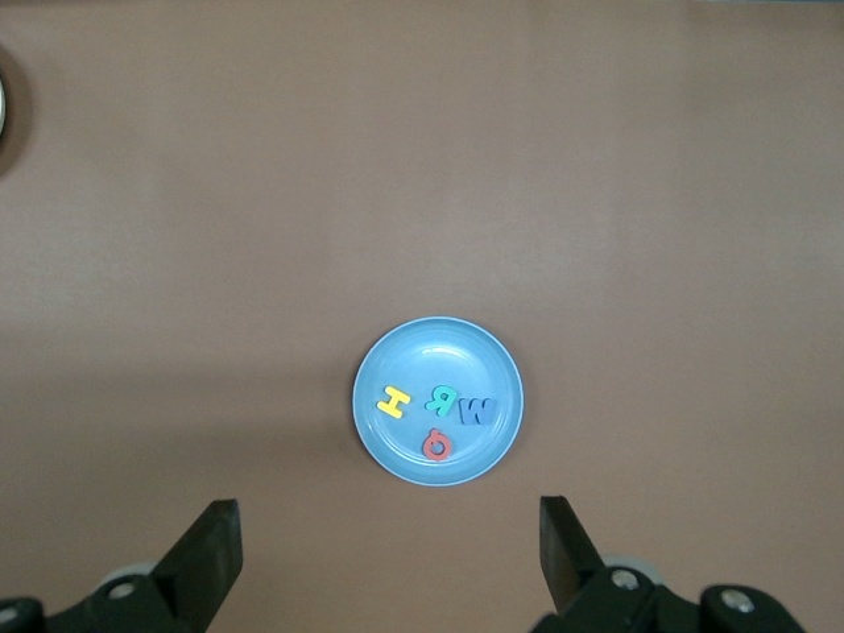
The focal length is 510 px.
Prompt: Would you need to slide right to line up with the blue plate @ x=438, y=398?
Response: Yes

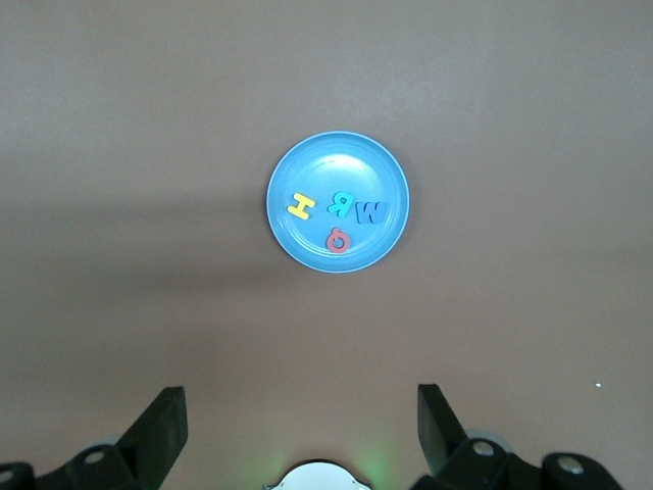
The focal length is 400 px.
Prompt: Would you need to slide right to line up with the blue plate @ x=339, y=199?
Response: Yes

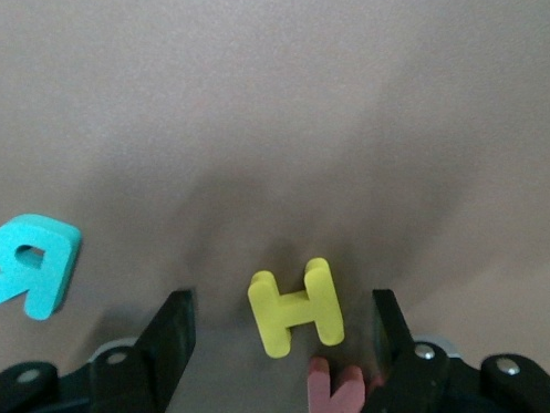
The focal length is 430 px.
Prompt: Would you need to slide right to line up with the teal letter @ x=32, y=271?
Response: No

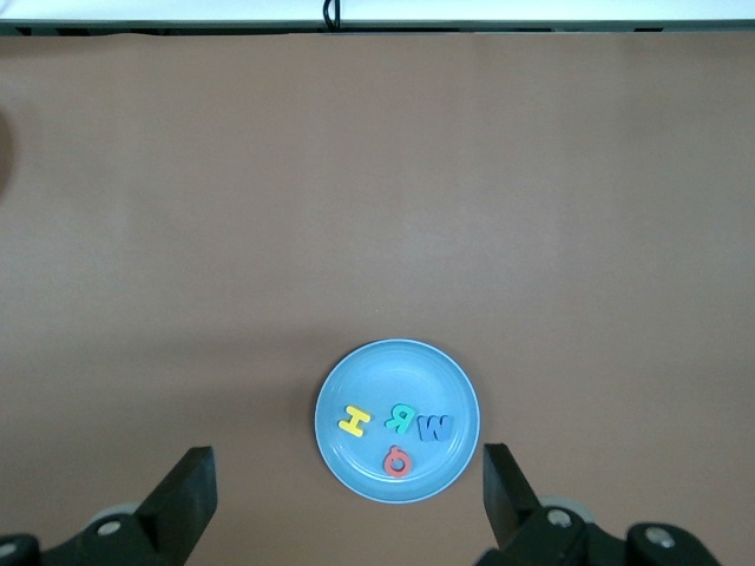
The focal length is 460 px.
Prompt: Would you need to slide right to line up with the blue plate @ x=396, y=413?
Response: Yes

